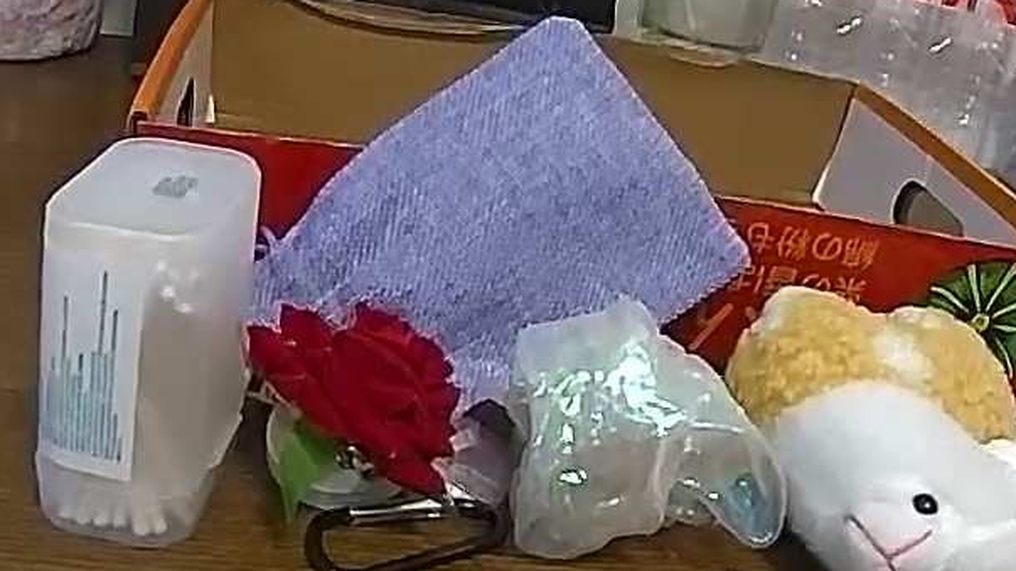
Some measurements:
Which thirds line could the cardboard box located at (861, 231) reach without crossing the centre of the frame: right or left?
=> right
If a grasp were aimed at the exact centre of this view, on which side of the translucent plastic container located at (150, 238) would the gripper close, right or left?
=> right
